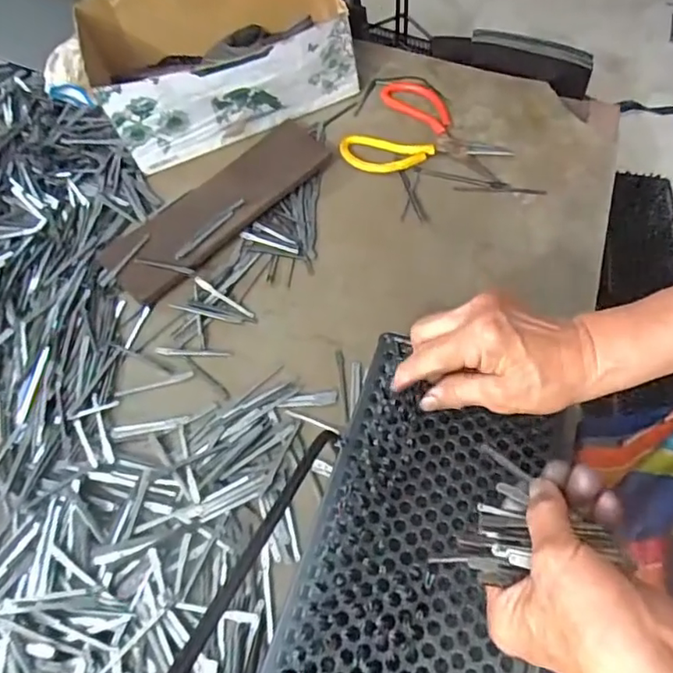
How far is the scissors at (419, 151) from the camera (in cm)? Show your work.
Opposite edges: (355, 170), (506, 148)
Real span across the line of sight ≈ 17.8 cm
Apparent span = √((506 − 355)² + (170 − 148)²) = 153 px
Focal length ≈ 580 px
Depth = focal length × real span ÷ apparent span = 580 × 17.8 ÷ 153 = 67.5 cm
